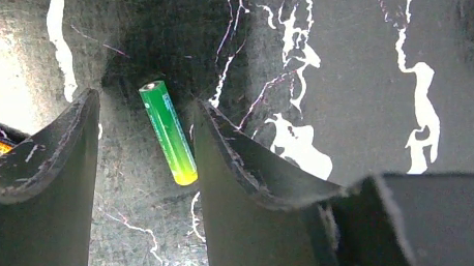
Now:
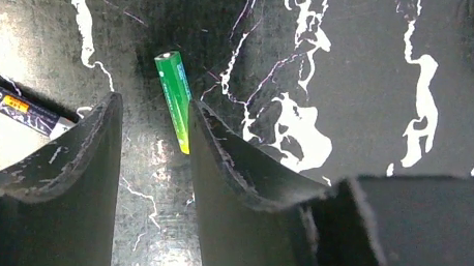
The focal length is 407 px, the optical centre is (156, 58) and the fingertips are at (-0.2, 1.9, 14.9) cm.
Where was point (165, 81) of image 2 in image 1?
[152, 112]
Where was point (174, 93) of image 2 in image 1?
[162, 124]
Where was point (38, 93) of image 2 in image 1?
[24, 134]
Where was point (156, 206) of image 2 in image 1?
[156, 239]
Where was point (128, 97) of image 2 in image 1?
[117, 131]
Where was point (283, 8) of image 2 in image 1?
[267, 28]
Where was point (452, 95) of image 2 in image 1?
[453, 102]
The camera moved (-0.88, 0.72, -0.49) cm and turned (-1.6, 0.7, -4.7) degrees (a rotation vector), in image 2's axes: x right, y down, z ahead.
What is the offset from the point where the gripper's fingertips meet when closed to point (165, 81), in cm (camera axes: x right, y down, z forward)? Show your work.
Same point in image 1: (152, 112)
Lens distortion: small
Corrected for the turn = (152, 112) rotated by (1.6, -0.7, 4.7) degrees = (143, 100)
Parallax in x = 143 − 165 = -22 px
Pixels from centre = 143 − 156 = -13 px
Depth = (focal length × move right − pixels from centre × move ahead) / parallax = (407 × (-0.88) − (-13) × (-0.49)) / (-22) = (-358.16 − 6.37) / (-22) = -364.53 / (-22) = 16.6 cm
Right of the camera = (x − centre x) × depth / focal length = (165 − 156) × 16.6 / 407 = 0.4 cm
Down from the camera = (y − centre y) × depth / focal length = (81 − 58) × 16.6 / 407 = 0.9 cm
From the fingertips = (right, down, depth) − fingertips = (0.4, 0.9, 16.6) − (-0.2, 1.9, 14.9) = (0.6, -1.0, 1.7) cm
Between the fingers? no
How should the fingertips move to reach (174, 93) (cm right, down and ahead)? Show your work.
Same point in image 1: (162, 124)
Lens distortion: small
Corrected for the turn = (162, 124) rotated by (1.6, -0.7, 4.7) degrees = (152, 112)
Parallax in x = 152 − 174 = -22 px
Pixels from centre = 152 − 156 = -4 px
Depth = (focal length × move right − pixels from centre × move ahead) / parallax = (407 × (-0.88) − (-4) × (-0.49)) / (-22) = (-358.16 − 1.96) / (-22) = -360.12 / (-22) = 16.4 cm
Right of the camera = (x − centre x) × depth / focal length = (174 − 156) × 16.4 / 407 = 0.7 cm
Down from the camera = (y − centre y) × depth / focal length = (93 − 58) × 16.4 / 407 = 1.4 cm
From the fingertips = (right, down, depth) − fingertips = (0.7, 1.4, 16.4) − (-0.2, 1.9, 14.9) = (0.9, -0.5, 1.5) cm
Between the fingers? maybe
